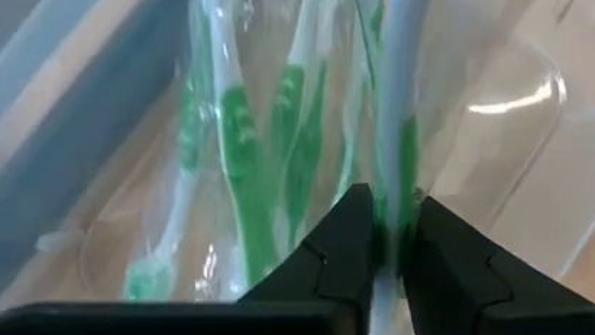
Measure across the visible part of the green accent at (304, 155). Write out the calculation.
True size ≈ 4.2 cm
Endpoints: (289, 223), (326, 67)
Apparent size = √((326 - 289)² + (223 - 67)²) = 160 px
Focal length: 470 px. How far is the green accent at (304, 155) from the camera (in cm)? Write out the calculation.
Distance from the camera = focal length × true size / apparent size = 470 × 4.2 / 160 = 12.3 cm
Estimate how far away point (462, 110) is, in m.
0.180
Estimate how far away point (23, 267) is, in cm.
15.8
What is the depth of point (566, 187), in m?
0.177
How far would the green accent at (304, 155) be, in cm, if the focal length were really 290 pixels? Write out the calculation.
Distance from the camera = focal length × true size / apparent size = 290 × 4.2 / 160 = 7.6 cm
